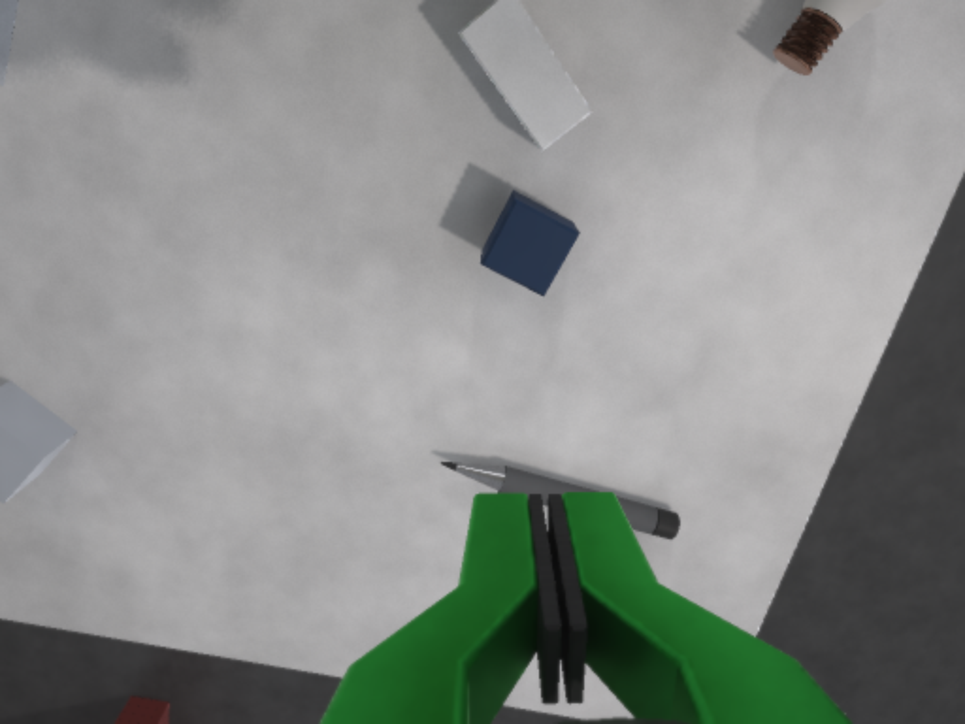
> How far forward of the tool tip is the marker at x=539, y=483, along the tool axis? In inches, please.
The marker at x=539, y=483 is 7in ahead.
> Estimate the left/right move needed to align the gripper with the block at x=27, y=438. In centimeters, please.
Looks like 22cm left.
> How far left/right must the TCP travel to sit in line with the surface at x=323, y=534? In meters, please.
Approximately 0.09m left.
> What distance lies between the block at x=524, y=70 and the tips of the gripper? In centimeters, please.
19cm, roughly.
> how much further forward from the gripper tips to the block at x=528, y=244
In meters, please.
Approximately 0.17m.
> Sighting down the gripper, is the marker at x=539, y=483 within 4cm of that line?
no
